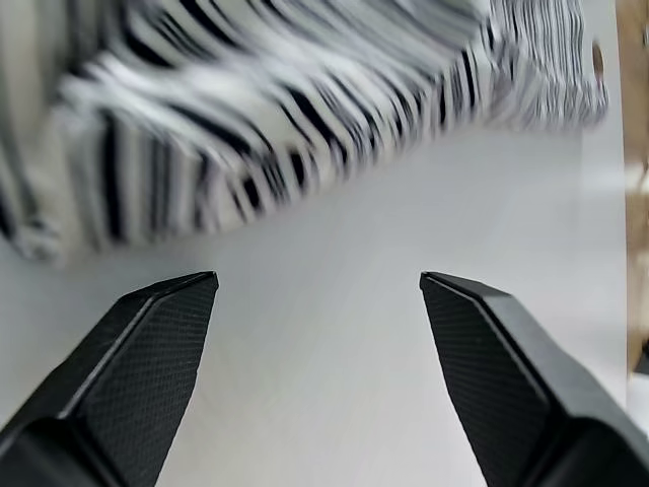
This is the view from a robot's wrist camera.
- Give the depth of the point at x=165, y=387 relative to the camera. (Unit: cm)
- roughly 7.2 centimeters
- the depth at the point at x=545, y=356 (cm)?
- roughly 5.5 centimeters
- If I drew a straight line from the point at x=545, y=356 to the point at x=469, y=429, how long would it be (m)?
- roughly 0.029 meters
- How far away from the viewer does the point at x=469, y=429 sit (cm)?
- roughly 7.2 centimeters
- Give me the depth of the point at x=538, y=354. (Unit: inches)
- roughly 2.2 inches
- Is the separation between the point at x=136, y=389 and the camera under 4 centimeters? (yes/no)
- no
